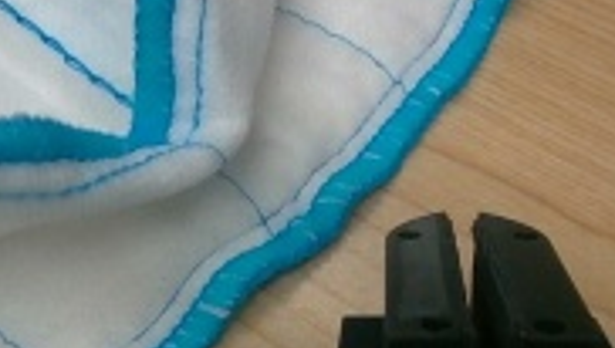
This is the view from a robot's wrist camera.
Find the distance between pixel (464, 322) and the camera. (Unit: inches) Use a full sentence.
Pixel (464, 322) is at a depth of 2.9 in.

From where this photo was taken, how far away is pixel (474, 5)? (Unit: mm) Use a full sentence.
In camera coordinates, pixel (474, 5) has a depth of 164 mm.

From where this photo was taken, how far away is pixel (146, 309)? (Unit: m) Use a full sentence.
Along the camera's viewing axis, pixel (146, 309) is 0.129 m out.

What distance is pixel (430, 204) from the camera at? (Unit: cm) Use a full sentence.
In this image, the depth of pixel (430, 204) is roughly 13.9 cm.

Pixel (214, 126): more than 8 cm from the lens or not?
yes

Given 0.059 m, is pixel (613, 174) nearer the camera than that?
no

